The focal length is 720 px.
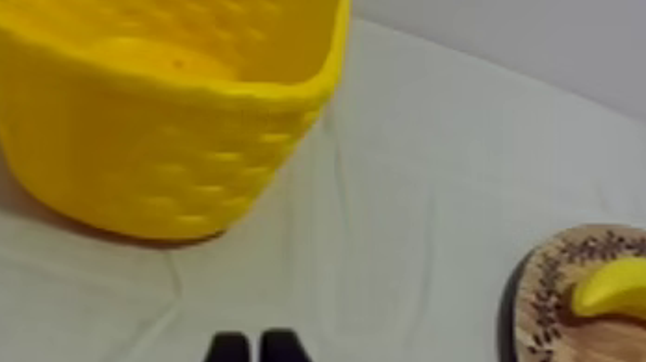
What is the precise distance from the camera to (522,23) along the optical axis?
0.694 m

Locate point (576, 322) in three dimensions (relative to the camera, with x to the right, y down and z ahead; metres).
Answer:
(0.163, 0.087, 0.433)

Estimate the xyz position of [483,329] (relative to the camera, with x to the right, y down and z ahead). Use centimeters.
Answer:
(9.5, 8.6, 40.9)

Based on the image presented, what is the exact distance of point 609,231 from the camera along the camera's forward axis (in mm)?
523

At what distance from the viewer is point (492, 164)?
56.2 cm

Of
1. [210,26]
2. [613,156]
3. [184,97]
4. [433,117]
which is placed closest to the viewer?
[184,97]

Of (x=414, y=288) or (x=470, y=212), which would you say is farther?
(x=470, y=212)

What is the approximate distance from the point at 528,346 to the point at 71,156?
269mm

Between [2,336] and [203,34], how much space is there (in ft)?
0.935

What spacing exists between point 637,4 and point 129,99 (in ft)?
1.906

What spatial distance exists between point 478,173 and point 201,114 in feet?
0.949

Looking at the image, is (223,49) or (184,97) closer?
(184,97)

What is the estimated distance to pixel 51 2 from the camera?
0.422 metres

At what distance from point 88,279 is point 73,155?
0.213 ft

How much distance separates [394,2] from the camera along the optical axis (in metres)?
0.683

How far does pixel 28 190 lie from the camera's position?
1.178ft

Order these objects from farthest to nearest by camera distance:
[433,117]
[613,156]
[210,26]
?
[613,156], [433,117], [210,26]

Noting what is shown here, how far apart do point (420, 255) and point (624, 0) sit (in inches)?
16.40

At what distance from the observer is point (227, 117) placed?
0.315 meters

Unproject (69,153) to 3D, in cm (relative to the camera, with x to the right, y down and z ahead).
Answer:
(-12.0, -1.4, 32.7)

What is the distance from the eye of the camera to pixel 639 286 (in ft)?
1.458

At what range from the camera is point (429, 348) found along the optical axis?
384 millimetres

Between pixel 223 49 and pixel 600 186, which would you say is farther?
pixel 600 186
